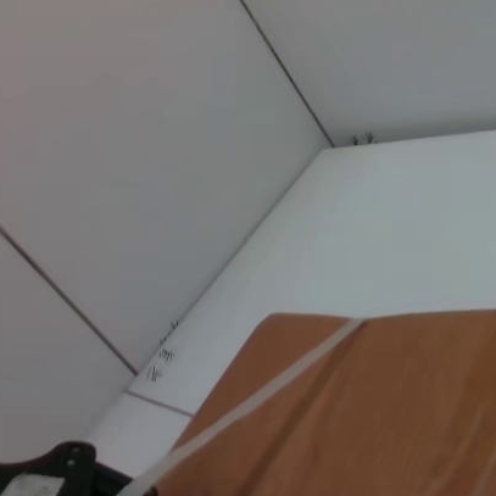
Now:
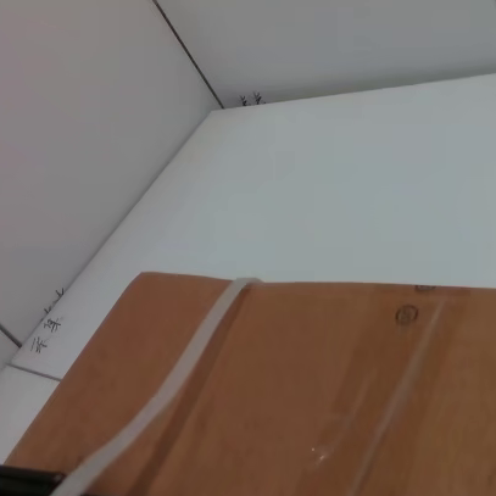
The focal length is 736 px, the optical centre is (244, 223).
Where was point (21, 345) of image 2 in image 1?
[137, 373]
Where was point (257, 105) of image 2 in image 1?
[369, 144]
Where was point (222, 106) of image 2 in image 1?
[333, 145]
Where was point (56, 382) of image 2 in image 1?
[176, 413]
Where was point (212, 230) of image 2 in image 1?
[324, 268]
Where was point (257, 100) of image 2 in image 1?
[369, 139]
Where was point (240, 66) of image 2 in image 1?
[352, 106]
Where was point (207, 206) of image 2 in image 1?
[319, 244]
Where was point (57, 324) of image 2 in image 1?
[171, 355]
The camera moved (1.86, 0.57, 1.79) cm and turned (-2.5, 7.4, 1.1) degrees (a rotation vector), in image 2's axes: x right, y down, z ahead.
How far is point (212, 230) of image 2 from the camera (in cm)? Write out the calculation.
Match in image 1: (324, 268)
Lens distortion: small
Without the rotation = (324, 268) rotated by (2.5, -7.4, -1.1) degrees = (229, 235)
Parallax in x = 229 - 212 = 17 px
Pixels from centre = 229 - 244 = -15 px
Depth = (focal length * move right - pixels from centre * move ahead) / parallax = (736 * 1.86 - (-15) * 1.79) / 17 = (1368.96 - (-26.85)) / 17 = 1395.81 / 17 = 82.1 cm
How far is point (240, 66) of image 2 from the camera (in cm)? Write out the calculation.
Match in image 1: (352, 106)
Lens distortion: small
Without the rotation = (352, 106) rotated by (2.5, -7.4, -1.1) degrees = (254, 73)
Parallax in x = 254 - 240 = 14 px
Pixels from centre = 254 - 244 = 10 px
Depth = (focal length * move right - pixels from centre * move ahead) / parallax = (736 * 1.86 - 10 * 1.79) / 14 = (1368.96 - 17.9) / 14 = 1351.06 / 14 = 96.5 cm
